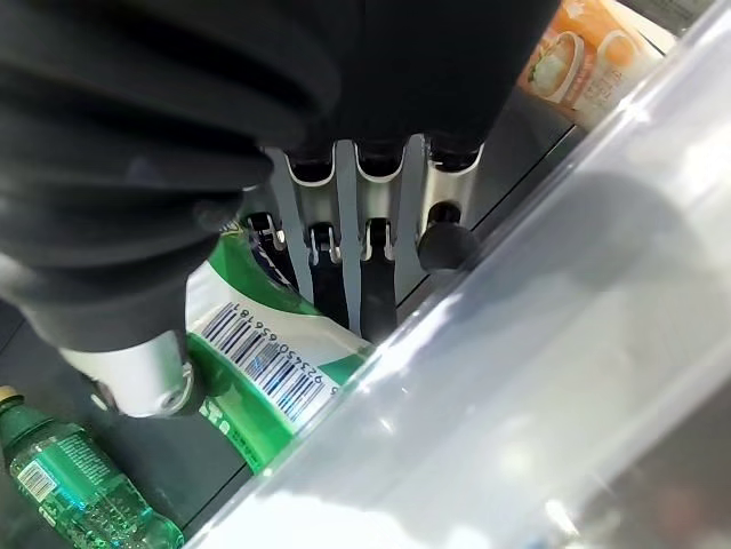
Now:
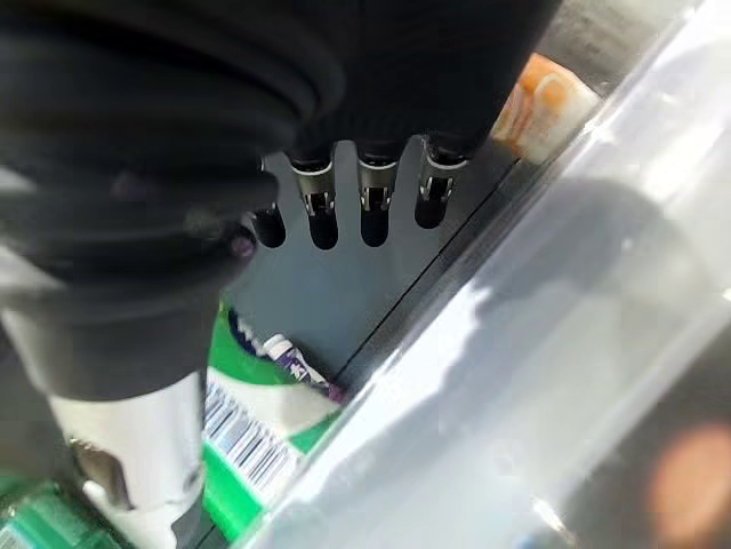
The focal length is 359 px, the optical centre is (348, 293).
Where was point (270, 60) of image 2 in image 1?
on the gripper
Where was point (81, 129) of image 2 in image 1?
on the gripper
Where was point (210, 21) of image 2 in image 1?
on the gripper
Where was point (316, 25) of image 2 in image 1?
on the gripper
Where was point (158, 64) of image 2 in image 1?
on the gripper
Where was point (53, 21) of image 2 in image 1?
on the gripper
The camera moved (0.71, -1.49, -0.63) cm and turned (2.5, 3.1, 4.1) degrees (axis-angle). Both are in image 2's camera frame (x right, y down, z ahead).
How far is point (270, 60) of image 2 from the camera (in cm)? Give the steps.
In image 1: it moves with the camera, so can't triangulate
Depth ≈ 5.2 cm
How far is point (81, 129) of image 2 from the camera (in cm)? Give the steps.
In image 1: it moves with the camera, so can't triangulate
Depth ≈ 4.3 cm
